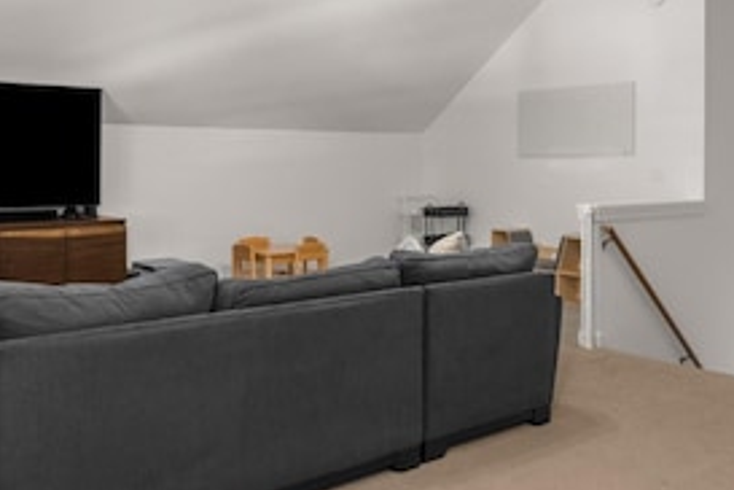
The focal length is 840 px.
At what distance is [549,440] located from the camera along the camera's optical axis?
3.49 meters

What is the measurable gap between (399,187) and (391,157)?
0.32 metres

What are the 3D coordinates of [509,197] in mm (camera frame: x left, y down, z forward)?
(-1326, -454, 7874)

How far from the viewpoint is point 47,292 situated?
8.05 ft

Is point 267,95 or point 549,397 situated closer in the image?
point 549,397

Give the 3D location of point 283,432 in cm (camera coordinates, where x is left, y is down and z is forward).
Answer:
(27, 60, 277)

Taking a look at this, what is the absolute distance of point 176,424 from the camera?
252 centimetres

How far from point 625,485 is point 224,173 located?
522 cm

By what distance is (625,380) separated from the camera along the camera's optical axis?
437 centimetres

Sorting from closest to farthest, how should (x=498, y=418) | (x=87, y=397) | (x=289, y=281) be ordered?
(x=87, y=397)
(x=289, y=281)
(x=498, y=418)

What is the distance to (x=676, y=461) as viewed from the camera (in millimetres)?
3281

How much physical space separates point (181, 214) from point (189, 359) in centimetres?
490

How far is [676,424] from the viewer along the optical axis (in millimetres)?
3721

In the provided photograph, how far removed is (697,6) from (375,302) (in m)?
4.55

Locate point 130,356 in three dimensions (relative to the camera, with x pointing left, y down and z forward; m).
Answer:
(0.67, 0.31, 2.42)

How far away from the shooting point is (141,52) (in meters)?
6.29

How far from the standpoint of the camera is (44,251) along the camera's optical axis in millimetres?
6067

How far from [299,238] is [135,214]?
64.4 inches

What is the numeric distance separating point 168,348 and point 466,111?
20.3 feet

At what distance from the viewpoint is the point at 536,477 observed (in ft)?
10.2

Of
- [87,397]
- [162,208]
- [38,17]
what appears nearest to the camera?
[87,397]

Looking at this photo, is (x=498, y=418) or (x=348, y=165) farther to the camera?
(x=348, y=165)

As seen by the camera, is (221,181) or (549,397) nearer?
(549,397)
